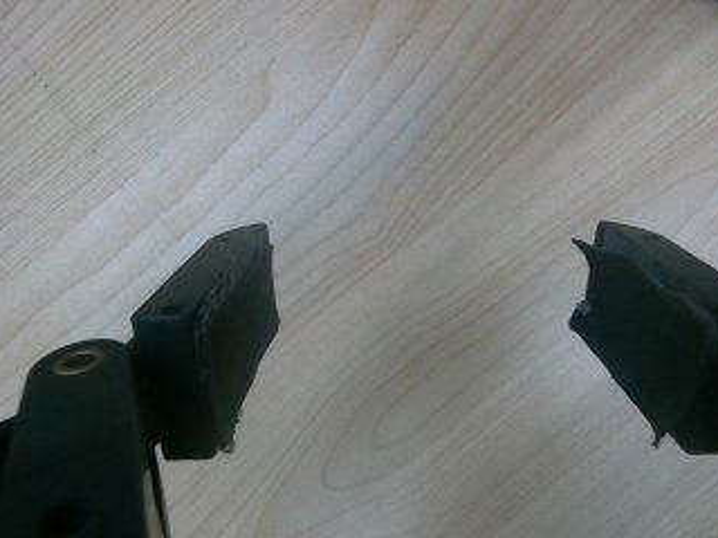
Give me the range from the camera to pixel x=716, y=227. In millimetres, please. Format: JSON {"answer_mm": 151}
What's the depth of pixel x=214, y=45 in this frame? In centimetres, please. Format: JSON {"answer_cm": 18.5}
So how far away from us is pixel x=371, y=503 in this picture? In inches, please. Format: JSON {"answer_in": 6.4}
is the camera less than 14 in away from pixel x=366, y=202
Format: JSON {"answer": true}
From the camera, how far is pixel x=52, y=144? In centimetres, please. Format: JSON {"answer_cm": 19.3}
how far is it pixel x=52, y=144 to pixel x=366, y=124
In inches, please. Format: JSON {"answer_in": 4.7}
